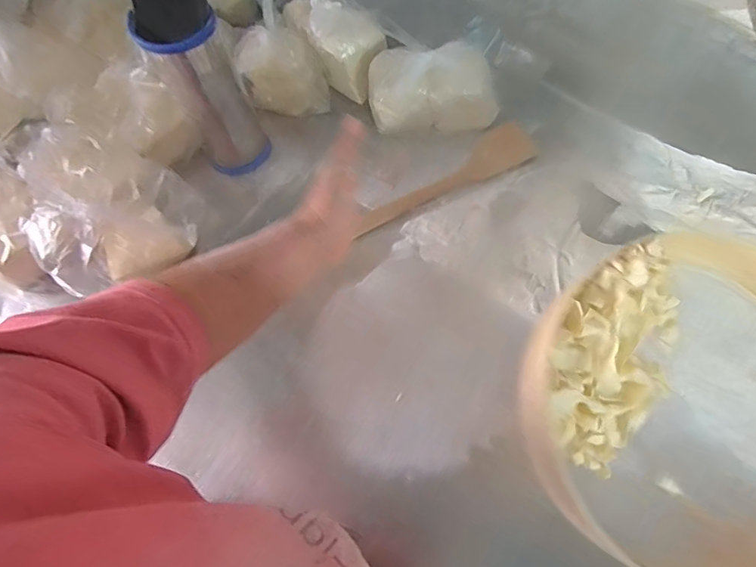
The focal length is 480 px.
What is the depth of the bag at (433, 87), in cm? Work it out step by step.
Opposite edges: (368, 92), (495, 93)
Actual span ≈ 19.0 cm
Apparent span = √((495 − 368)² + (93 − 92)²) = 127 px
Distance from the camera = focal length × actual span ÷ apparent span = 480 × 19.0 ÷ 127 = 71.8 cm
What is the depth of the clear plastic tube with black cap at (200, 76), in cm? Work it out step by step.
Opposite edges: (143, 0), (253, 171)
Actual span ≈ 26.8 cm
Apparent span = √((253 − 143)² + (171 − 0)²) = 203 px
Distance from the camera = focal length × actual span ÷ apparent span = 480 × 26.8 ÷ 203 = 63.4 cm
